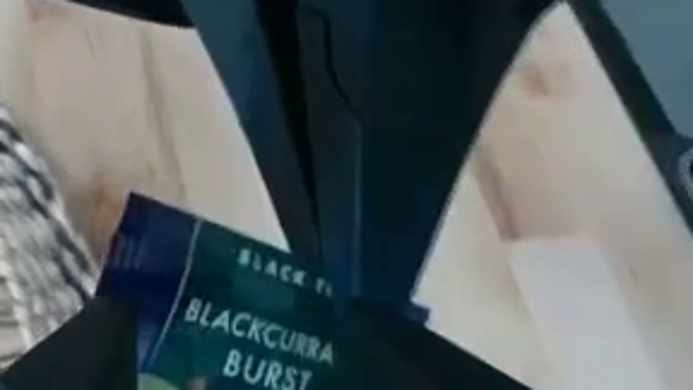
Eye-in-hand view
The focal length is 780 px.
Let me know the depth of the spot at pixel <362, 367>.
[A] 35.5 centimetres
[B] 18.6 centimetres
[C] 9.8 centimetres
[C]
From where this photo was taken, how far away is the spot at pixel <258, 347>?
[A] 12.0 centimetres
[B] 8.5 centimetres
[A]
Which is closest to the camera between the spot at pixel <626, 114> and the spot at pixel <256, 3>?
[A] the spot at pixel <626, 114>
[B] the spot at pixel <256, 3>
[B]
